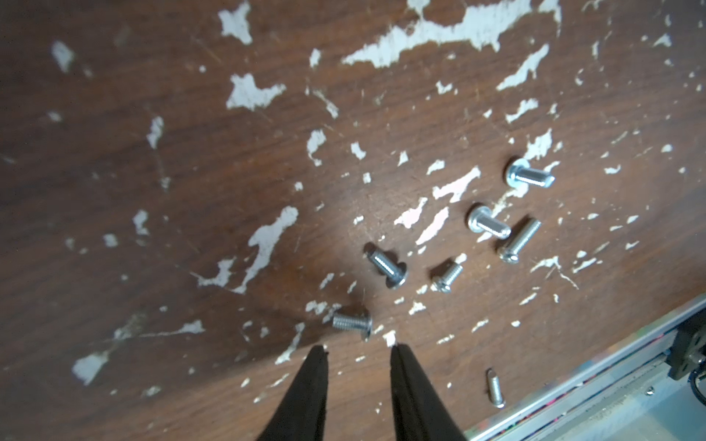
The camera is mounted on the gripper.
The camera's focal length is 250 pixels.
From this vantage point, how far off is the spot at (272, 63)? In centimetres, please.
6.7 centimetres
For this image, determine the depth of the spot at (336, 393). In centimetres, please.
11.7 centimetres
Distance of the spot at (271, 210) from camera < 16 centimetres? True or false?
true
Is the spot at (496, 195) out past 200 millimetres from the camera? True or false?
false
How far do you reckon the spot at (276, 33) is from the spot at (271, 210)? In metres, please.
0.046 metres
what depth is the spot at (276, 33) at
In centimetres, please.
6.5 centimetres
